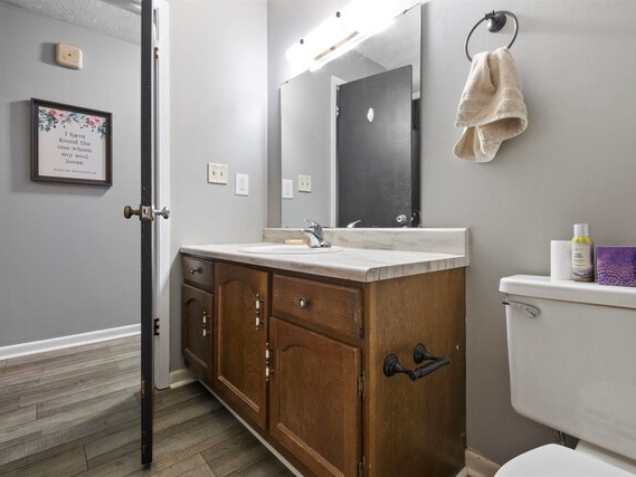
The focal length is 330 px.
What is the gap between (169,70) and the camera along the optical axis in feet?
5.71

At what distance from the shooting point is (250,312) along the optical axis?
1.21 m

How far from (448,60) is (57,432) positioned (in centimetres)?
210

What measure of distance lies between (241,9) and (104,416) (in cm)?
228

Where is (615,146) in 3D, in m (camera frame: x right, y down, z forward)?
(0.76, -0.23, 0.82)

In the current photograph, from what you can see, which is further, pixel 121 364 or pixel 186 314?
pixel 121 364

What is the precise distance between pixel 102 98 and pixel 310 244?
215 cm

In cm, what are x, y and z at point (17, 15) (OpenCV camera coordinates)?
(-195, -145, 222)

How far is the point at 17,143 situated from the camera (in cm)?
223

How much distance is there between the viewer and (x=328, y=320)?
879 mm

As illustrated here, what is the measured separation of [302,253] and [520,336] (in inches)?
28.7

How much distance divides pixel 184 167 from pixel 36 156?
1.27 m

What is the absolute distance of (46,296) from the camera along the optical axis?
7.68 feet

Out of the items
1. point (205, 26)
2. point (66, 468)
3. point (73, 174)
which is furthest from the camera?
point (73, 174)

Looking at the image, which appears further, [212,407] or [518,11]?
[212,407]

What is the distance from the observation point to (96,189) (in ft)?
8.29

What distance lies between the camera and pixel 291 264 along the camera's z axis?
3.19 feet

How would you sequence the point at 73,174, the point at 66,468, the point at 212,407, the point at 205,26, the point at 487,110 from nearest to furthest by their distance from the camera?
the point at 487,110 < the point at 66,468 < the point at 212,407 < the point at 205,26 < the point at 73,174

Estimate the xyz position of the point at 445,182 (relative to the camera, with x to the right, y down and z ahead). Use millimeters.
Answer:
(459, -201, 1177)

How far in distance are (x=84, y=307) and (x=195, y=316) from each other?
1376 mm

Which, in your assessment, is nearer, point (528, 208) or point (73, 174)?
point (528, 208)

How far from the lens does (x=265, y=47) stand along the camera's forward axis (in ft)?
6.92

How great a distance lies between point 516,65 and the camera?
0.99m
